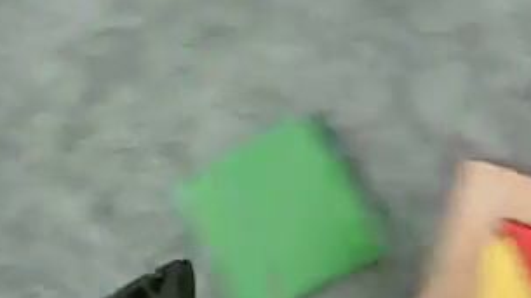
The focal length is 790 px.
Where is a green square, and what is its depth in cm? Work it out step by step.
Location: (282, 222)
Edges: (242, 146), (319, 287)
Size in the image = √((319 - 242)² + (287 - 146)²) = 161 px
Real size ≈ 3.9 cm
Distance = focal length · real size / size in the image = 790 · 3.9 / 161 = 19.1 cm
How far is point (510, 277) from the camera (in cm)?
19.1
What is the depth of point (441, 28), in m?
0.210
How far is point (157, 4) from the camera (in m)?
0.218
